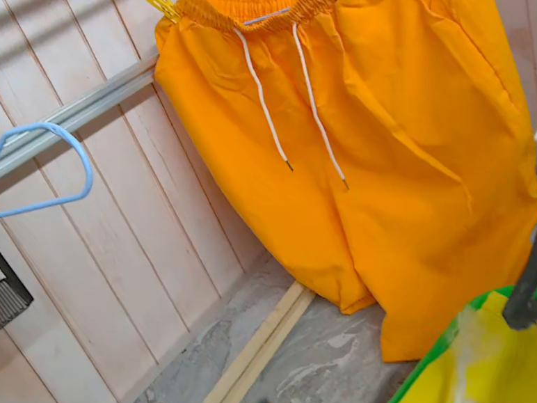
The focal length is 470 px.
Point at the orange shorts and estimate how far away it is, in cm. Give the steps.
Position in the image: (344, 90)
Edge pixels: (232, 203), (517, 73)
Span in pixels = sqrt((517 - 232)^2 + (203 - 73)^2) = 313 px
True span ≈ 37.2 cm
Depth = focal length * true span / span in pixels = 470 * 37.2 / 313 = 55.9 cm
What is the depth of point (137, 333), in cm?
69.7
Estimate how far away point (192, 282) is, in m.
0.76
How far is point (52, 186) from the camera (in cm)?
61.7
